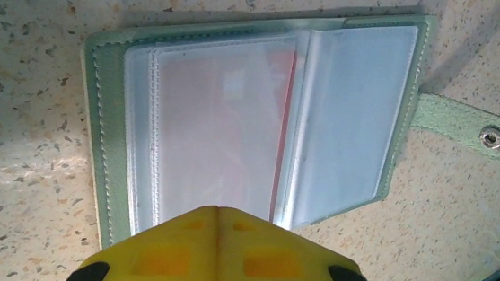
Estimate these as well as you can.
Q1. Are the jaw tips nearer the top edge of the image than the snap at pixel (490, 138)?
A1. No.

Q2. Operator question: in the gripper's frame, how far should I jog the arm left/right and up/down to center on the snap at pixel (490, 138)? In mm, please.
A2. Move 132 millimeters right and 21 millimeters down.

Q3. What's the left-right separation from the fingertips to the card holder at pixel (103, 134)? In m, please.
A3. Something like 0.036 meters left.

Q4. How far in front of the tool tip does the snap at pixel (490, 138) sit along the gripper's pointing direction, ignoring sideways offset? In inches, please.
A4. The snap at pixel (490, 138) is 3.0 inches ahead.

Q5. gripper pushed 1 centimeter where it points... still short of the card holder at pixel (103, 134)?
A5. Yes.

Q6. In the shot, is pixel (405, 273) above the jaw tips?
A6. No.

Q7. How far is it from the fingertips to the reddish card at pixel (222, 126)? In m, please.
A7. 0.040 meters, roughly.

